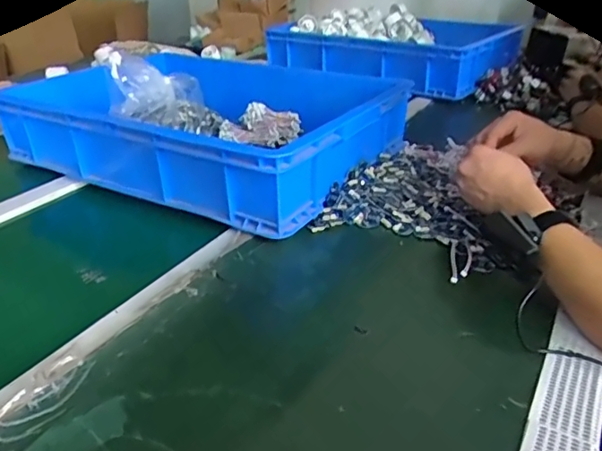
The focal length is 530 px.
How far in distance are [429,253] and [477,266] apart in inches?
2.32

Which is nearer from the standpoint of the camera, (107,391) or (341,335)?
(107,391)

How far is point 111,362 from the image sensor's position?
472 mm

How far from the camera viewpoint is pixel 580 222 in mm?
722

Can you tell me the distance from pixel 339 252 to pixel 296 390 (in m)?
0.225

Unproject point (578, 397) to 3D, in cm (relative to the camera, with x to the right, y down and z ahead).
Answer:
(23.5, 14.6, 44.6)

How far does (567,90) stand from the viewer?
121.0 centimetres

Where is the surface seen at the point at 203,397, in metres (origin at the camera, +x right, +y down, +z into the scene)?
(-0.082, 0.146, 0.445)

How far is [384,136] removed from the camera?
0.845 m

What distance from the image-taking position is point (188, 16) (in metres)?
2.451

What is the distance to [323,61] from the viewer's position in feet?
4.506

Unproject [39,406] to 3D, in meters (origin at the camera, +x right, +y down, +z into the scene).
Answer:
(-0.210, 0.146, 0.424)

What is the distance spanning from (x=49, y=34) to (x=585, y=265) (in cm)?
228.7

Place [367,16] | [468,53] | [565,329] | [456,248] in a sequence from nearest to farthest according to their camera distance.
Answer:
[565,329]
[456,248]
[468,53]
[367,16]

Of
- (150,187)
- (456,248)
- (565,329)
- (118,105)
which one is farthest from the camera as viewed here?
(118,105)

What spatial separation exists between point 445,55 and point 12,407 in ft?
3.361

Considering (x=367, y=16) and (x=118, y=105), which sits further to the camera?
(x=367, y=16)

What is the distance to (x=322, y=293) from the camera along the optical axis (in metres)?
0.582

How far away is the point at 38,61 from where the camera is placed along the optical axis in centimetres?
225.9

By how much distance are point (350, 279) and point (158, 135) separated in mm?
315

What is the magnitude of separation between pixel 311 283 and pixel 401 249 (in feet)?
0.453

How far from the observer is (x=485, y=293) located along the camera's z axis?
22.81 inches
